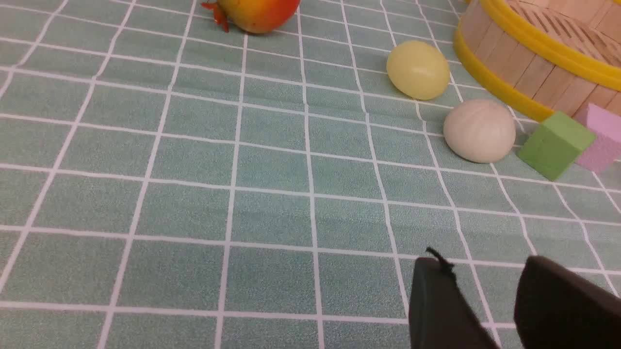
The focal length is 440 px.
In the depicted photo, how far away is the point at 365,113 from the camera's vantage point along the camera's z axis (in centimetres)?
33.6

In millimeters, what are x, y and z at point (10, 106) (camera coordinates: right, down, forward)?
(-175, -43, 255)

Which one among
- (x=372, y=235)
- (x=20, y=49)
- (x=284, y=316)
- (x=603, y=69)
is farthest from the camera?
(x=603, y=69)

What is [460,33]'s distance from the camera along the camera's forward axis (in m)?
0.438

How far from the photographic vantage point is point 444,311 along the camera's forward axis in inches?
3.55

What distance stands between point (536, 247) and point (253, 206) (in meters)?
0.181

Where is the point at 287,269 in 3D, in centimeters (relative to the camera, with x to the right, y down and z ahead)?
(-1.3, 4.6, 22.4)

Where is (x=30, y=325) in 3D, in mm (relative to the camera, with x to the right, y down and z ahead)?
(-114, 59, 177)

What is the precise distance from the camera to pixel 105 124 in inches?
10.36

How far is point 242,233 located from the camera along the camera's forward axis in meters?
0.233

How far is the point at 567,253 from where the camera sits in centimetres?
28.2

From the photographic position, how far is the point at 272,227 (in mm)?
240

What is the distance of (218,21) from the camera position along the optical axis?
1.187ft

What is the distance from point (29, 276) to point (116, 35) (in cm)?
20.4

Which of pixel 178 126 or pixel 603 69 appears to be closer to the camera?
pixel 178 126

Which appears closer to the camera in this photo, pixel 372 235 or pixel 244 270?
pixel 244 270

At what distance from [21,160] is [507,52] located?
1.211 feet

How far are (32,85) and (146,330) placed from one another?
0.593 feet

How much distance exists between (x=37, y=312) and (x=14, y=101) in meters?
0.141

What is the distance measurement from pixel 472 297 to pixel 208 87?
220mm

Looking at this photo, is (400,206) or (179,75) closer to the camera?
(400,206)

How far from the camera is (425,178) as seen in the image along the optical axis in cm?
30.0

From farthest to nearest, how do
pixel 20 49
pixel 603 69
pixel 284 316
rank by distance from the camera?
1. pixel 603 69
2. pixel 20 49
3. pixel 284 316
